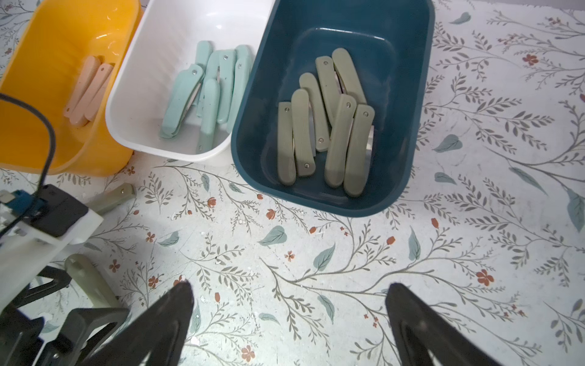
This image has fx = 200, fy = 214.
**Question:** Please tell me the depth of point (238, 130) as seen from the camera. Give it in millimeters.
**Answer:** 197 millimeters

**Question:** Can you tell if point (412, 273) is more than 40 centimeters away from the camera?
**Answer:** No

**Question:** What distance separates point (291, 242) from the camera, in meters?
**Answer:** 0.238 meters

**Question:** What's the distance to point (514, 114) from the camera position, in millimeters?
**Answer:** 237 millimeters

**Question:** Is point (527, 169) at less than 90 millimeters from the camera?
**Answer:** No

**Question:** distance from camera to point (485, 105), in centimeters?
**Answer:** 24.3 centimeters

